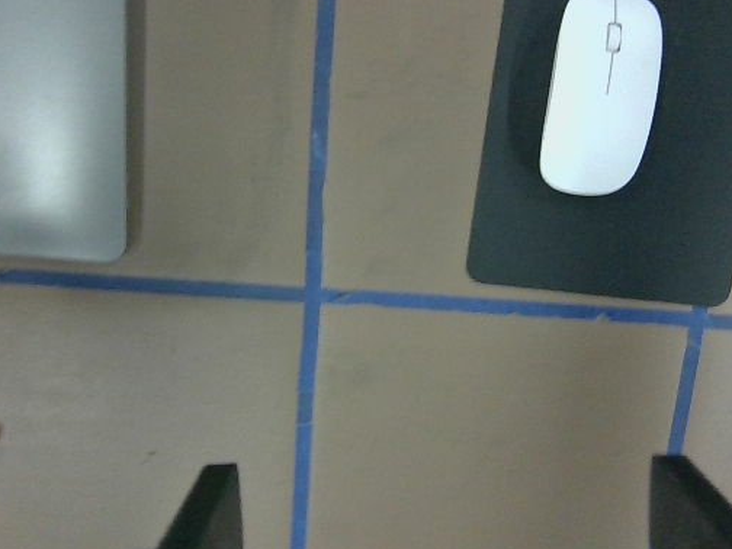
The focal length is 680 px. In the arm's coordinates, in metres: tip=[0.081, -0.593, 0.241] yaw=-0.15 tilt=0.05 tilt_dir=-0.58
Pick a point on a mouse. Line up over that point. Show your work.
Mouse: pixel (609, 47)
Going straight down, the gripper lands at: (392, 274)
Gap right in the picture ~ 0.117 m
Gap up in the picture ~ 0.127 m
Picture right, in the arm's axes = (cos(yaw), sin(yaw)) = (cos(-0.15), sin(-0.15)) = (0.989, -0.149)
Picture up, in the arm's axes = (-sin(yaw), cos(yaw)) = (0.149, 0.989)
Move = gap right * picture right + gap up * picture up = 0.117 * (0.989, -0.149) + 0.127 * (0.149, 0.989) = (0.135, 0.108) m
Goal = tip + move = (0.081, -0.593) + (0.135, 0.108) = (0.216, -0.485) m
Distance to move = sqrt(0.135**2 + 0.108**2) = 0.173 m
Lined up to begin with (within 0.02 m)? 0.173 >= 0.02, so no
